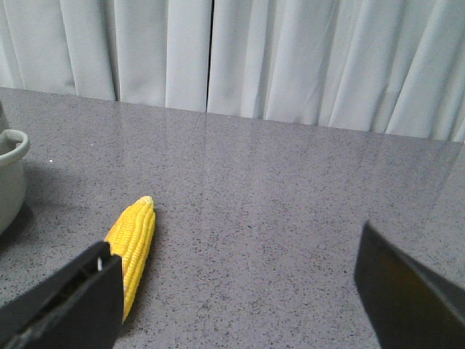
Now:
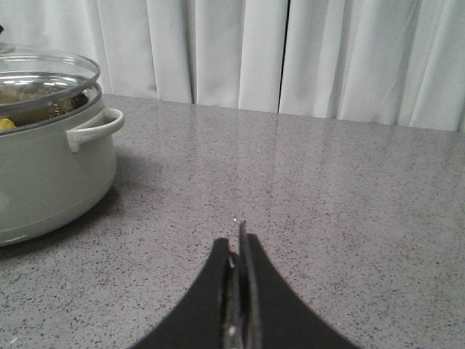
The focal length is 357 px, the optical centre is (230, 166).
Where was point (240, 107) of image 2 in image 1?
[167, 105]
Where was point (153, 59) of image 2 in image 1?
[69, 52]
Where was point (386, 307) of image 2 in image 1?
[298, 323]
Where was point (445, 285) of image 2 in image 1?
[350, 294]
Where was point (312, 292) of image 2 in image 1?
[231, 314]
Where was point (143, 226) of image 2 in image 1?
[58, 254]
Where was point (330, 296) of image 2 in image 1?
[248, 316]
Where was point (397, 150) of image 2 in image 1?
[316, 152]
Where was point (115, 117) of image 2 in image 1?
[19, 140]
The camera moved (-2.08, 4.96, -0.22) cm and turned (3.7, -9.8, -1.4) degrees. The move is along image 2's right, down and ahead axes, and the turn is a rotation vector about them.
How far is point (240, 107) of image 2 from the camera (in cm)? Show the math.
In image 1: (167, 105)
Lens distortion: small
Without the rotation = (167, 105) rotated by (-3.7, 9.8, 1.4) degrees = (230, 129)
Parallax in y = 129 − 107 = 22 px
Pixels from centre = 129 − 166 = -37 px
Depth = (focal length × move down − pixels from centre × move ahead) / parallax = (357 × 4.96 − (-37) × (-0.22)) / 22 = (1770.72 − 8.14) / 22 = 1762.58 / 22 = 80.1 cm
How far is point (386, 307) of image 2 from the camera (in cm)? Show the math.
In image 1: (298, 323)
Lens distortion: small
Without the rotation = (298, 323) rotated by (-3.7, 9.8, 1.4) degrees = (363, 363)
Parallax in y = 363 − 307 = 56 px
Pixels from centre = 363 − 166 = 197 px
Depth = (focal length × move down − pixels from centre × move ahead) / parallax = (357 × 4.96 − 197 × (-0.22)) / 56 = (1770.72 − (-43.34)) / 56 = 1814.06 / 56 = 32.4 cm
